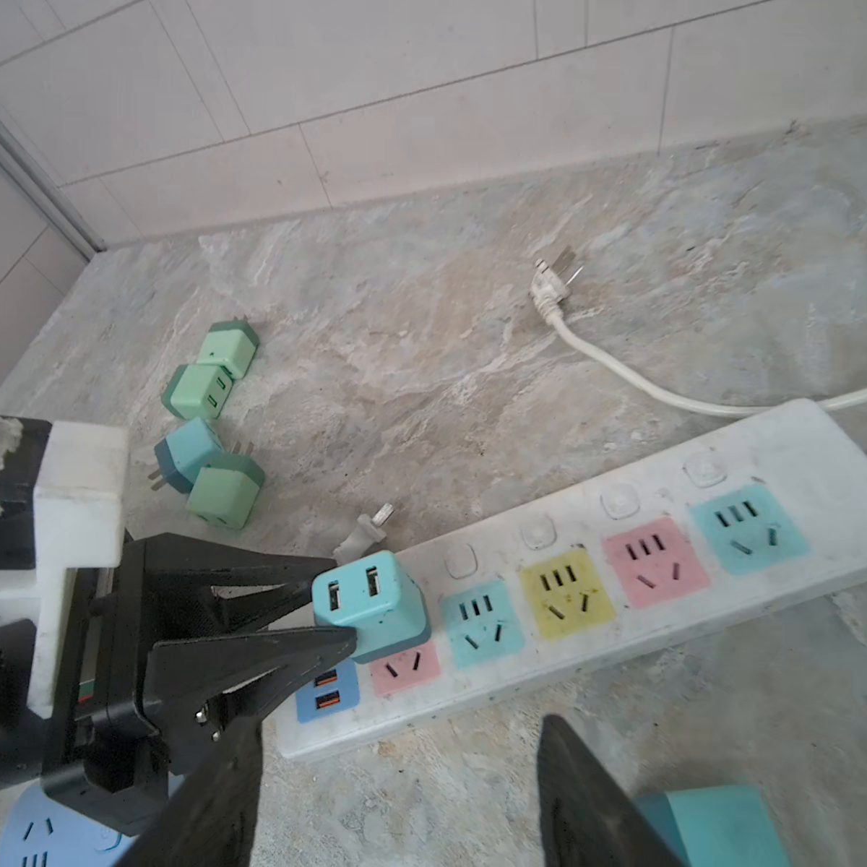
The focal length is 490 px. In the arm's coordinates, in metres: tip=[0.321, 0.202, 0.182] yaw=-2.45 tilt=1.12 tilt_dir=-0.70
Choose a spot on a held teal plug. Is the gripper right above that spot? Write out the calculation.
Held teal plug: pixel (369, 600)
Where the gripper would land: (518, 795)
Offset right in the image ≈ -0.041 m
Offset up in the image ≈ 0.060 m
Image right, in the arm's axes = (cos(yaw), sin(yaw)) = (cos(-2.45), sin(-2.45)) = (-0.770, -0.638)
Image up, in the arm's axes = (-sin(yaw), cos(yaw)) = (0.638, -0.770)
Move = offset right · image right + offset up · image up = -0.041 · (-0.770, -0.638) + 0.060 · (0.638, -0.770) = (0.070, -0.020) m
New position = tip + move = (0.321, 0.202) + (0.070, -0.020) = (0.391, 0.182) m
Length of the move = √(0.070² + (-0.020)²) = 0.073 m
Lined up (within 0.02 m)? 0.073 ≥ 0.02, so no
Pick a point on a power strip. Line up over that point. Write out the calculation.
Power strip: pixel (806, 457)
Where the gripper would land: (518, 795)
Offset right in the image ≈ 0.155 m
Offset up in the image ≈ 0.123 m
Image right, in the arm's axes = (cos(yaw), sin(yaw)) = (cos(-2.45), sin(-2.45)) = (-0.770, -0.638)
Image up, in the arm's axes = (-sin(yaw), cos(yaw)) = (0.638, -0.770)
Move = offset right · image right + offset up · image up = 0.155 · (-0.770, -0.638) + 0.123 · (0.638, -0.770) = (-0.041, -0.194) m
New position = tip + move = (0.321, 0.202) + (-0.041, -0.194) = (0.280, 0.008) m
Length of the move = √((-0.041)² + (-0.194)²) = 0.198 m
Already lined up (within 0.02 m)? 0.198 ≥ 0.02, so no
